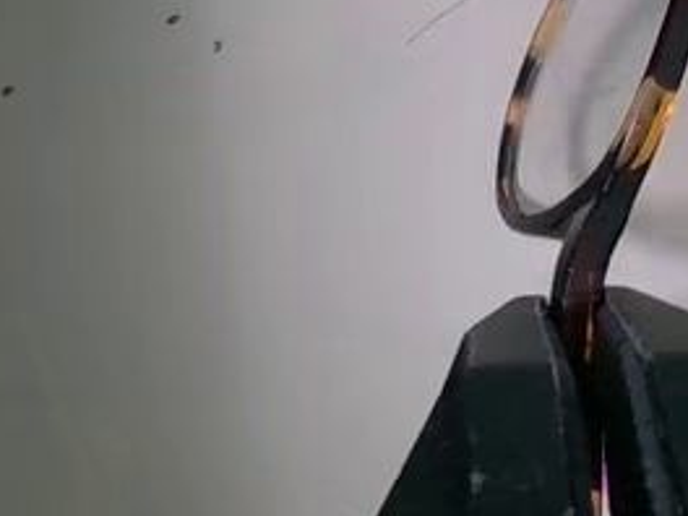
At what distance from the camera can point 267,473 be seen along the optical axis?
0.480 ft

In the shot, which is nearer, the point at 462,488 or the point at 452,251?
the point at 462,488

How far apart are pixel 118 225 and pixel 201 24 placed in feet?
0.135

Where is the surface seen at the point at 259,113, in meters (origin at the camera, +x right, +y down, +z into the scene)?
(-0.014, -0.024, 0.177)

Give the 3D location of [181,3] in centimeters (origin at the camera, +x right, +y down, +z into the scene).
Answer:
(-3.0, -4.8, 19.7)

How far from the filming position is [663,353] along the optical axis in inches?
2.99

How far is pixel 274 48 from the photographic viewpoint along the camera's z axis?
182mm

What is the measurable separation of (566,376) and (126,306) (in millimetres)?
109

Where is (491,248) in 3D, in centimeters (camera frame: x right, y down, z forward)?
(2.1, -0.1, 14.5)

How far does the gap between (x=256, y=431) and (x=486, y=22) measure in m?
0.073

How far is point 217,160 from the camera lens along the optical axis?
6.95 inches

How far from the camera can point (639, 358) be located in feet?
0.252

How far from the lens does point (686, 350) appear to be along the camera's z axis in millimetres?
76

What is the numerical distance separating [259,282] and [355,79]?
38 mm

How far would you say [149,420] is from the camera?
0.524ft

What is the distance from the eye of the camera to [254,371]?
0.155m

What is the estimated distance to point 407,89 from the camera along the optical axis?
0.164 m

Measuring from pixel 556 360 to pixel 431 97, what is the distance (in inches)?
3.54

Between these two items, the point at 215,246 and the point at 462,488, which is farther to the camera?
the point at 215,246
